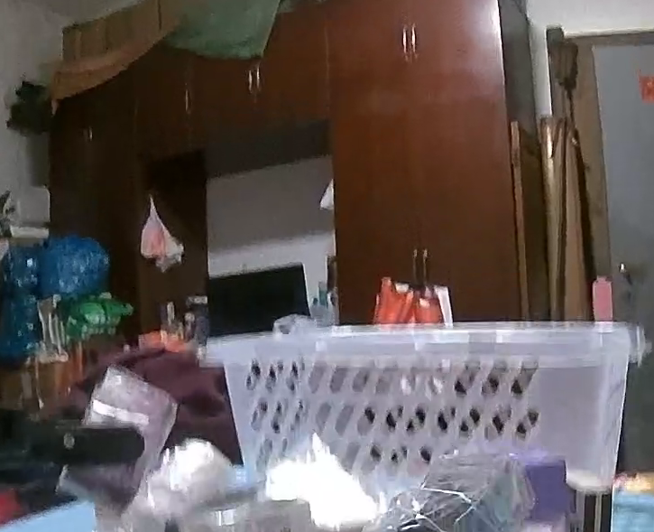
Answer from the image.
**Question:** Give me the depth of point [97, 39].
**Answer:** 3.80 metres.

**Question:** Who's closer to the camera, point [388, 306] or the basket at [428, 392]? It may not be in the frame, in which case answer 'missing'.
**Answer:** The basket at [428, 392].

